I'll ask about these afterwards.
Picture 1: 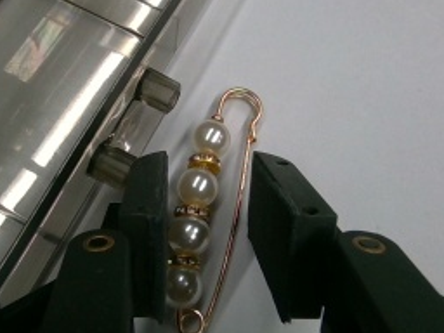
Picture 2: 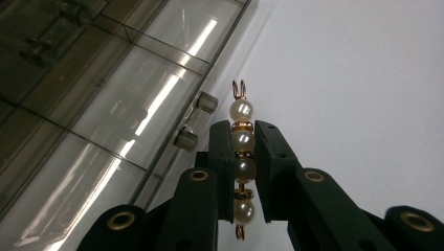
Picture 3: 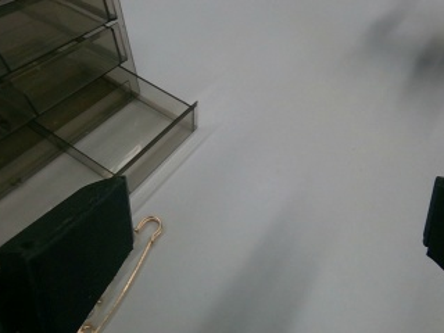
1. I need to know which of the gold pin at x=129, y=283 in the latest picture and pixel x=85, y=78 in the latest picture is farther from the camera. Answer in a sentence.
For the gold pin at x=129, y=283 in the latest picture versus pixel x=85, y=78 in the latest picture, the deeper object is pixel x=85, y=78 in the latest picture.
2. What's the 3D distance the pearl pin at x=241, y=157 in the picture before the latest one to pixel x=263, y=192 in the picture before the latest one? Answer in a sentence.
Measured point to point, the pearl pin at x=241, y=157 in the picture before the latest one and pixel x=263, y=192 in the picture before the latest one are 1.8 cm apart.
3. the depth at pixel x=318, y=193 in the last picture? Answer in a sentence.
In camera coordinates, pixel x=318, y=193 in the last picture has a depth of 22.3 cm.
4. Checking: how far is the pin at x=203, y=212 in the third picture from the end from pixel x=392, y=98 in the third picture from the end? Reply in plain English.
Straight-line distance, the pin at x=203, y=212 in the third picture from the end to pixel x=392, y=98 in the third picture from the end: 7.9 cm.
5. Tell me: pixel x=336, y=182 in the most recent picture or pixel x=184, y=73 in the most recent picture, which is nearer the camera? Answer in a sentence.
Of the two, pixel x=336, y=182 in the most recent picture and pixel x=184, y=73 in the most recent picture, the one nearest the camera is pixel x=336, y=182 in the most recent picture.
